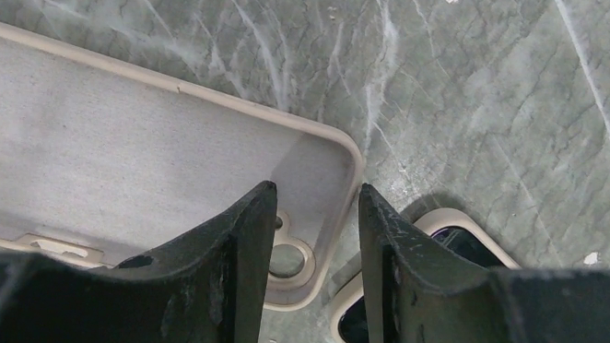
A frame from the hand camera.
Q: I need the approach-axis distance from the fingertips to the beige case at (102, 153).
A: 0.008 metres ahead.
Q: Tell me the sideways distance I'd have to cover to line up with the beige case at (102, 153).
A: It comes to 0.080 metres left.
